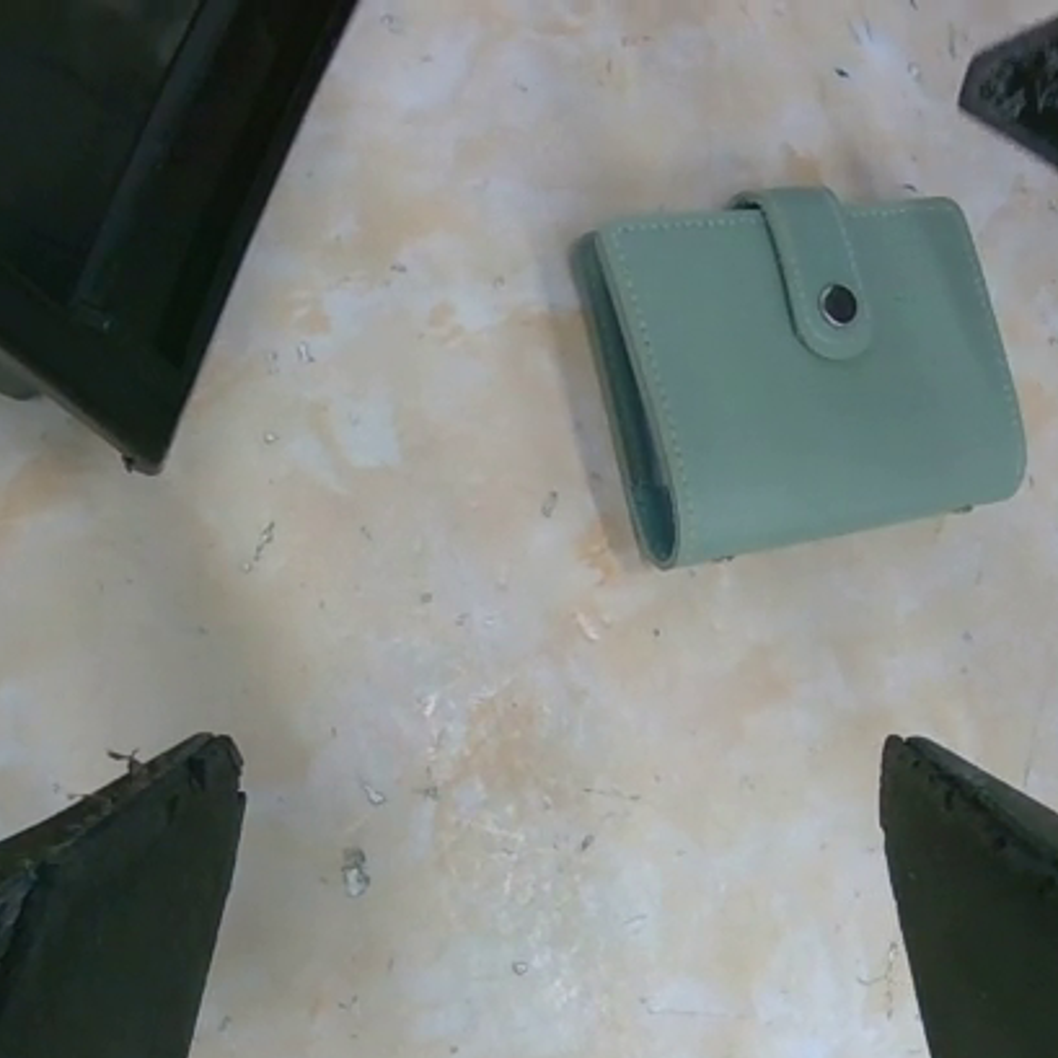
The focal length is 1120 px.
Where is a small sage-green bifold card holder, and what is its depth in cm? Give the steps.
Location: (792, 316)
Edge pixels: (766, 193), (838, 534)
Size in the image = sqrt((838 - 766)^2 + (534 - 193)^2) = 349 px
Real size ≈ 7.9 cm
Distance from the camera = focal length * real size / size in the image = 1120 * 7.9 / 349 = 25.4 cm
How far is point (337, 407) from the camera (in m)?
0.222
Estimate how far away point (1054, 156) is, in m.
0.232
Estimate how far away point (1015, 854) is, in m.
0.105
